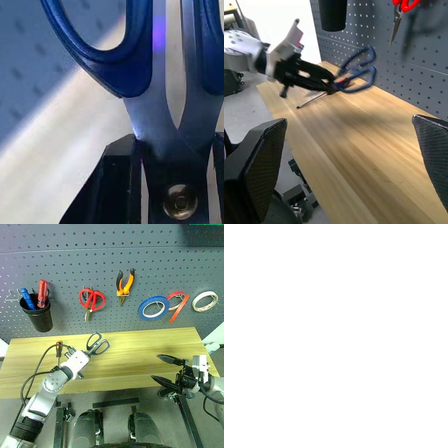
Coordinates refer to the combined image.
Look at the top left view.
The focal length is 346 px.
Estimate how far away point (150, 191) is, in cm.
9.6
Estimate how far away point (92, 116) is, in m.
0.258
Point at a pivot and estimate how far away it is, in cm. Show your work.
Position in the image: (178, 201)
Edges: (180, 184), (180, 220)
Apparent size = 220 - 184 = 36 px
Actual size ≈ 1.0 cm
Distance from the camera = focal length · actual size / apparent size = 346 · 1.0 / 36 = 9.6 cm
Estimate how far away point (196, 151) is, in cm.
9.7
